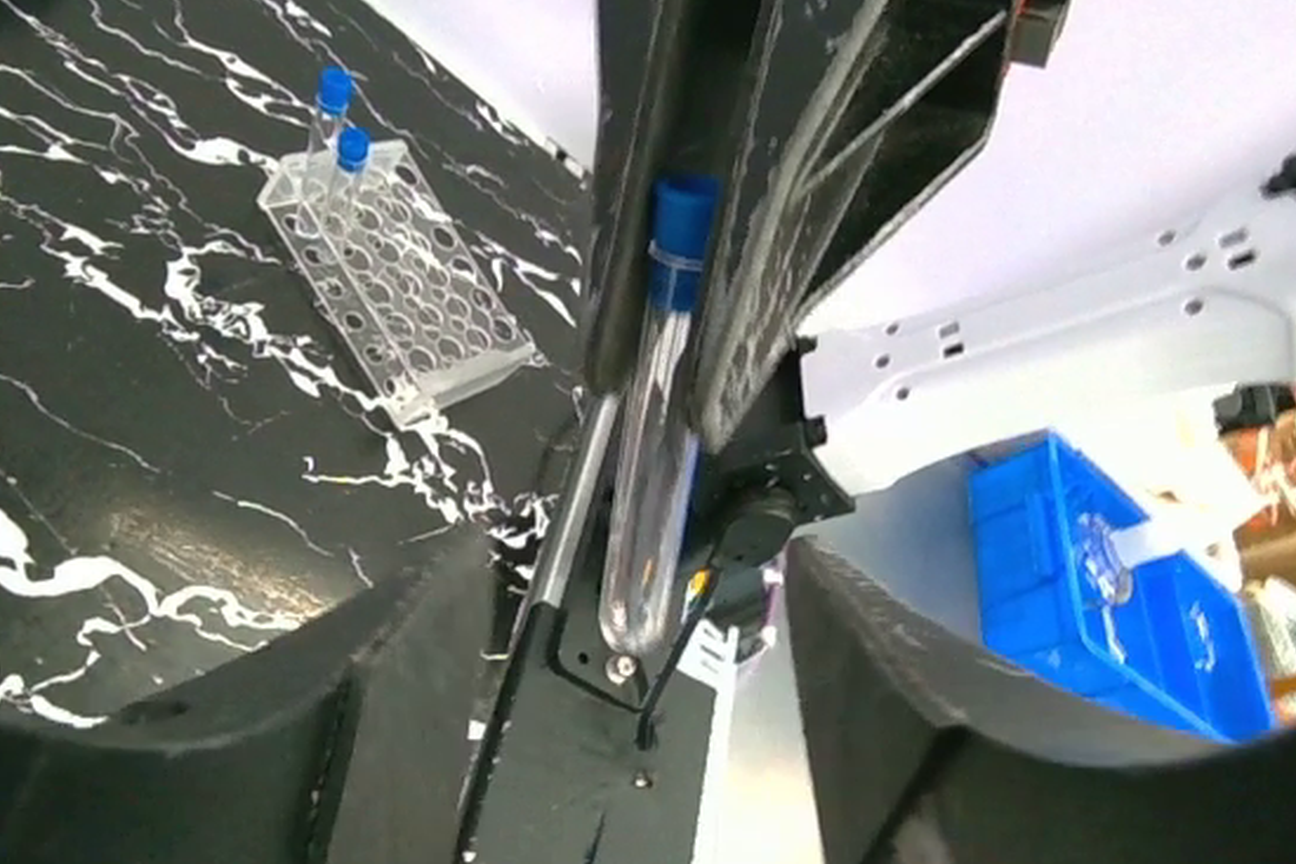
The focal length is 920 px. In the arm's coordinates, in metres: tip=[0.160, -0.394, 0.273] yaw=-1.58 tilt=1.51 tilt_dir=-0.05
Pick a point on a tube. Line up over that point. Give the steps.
Tube: pixel (656, 464)
Spot straight below the gripper: (167, 833)
Error right in the picture ≈ -0.005 m (measured in the arm's xy plane; from this camera angle, the point appears right of the landing spot)
Error up in the picture ≈ 0.009 m
Picture right, in the arm's axes = (cos(yaw), sin(yaw)) = (cos(-1.58), sin(-1.58)) = (-0.009, -1.000)
Picture up, in the arm's axes = (-sin(yaw), cos(yaw)) = (1.000, -0.009)
Move = error right · picture right + error up · picture up = -0.005 · (-0.009, -1.000) + 0.009 · (1.000, -0.009) = (0.009, 0.005) m
Target = tip + move = (0.160, -0.394) + (0.009, 0.005) = (0.169, -0.389) m
Length of the move = √(0.009² + 0.005²) = 0.010 m
Lined up to begin with (within 0.02 m)? 0.010 < 0.02, so yes
